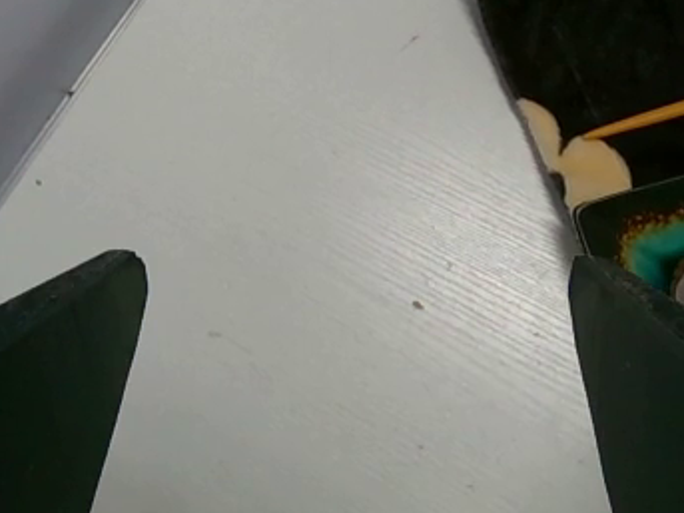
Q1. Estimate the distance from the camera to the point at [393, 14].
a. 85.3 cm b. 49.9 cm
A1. b

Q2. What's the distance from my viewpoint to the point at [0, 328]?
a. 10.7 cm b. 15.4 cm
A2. a

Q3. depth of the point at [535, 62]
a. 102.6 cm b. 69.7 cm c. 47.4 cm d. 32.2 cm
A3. c

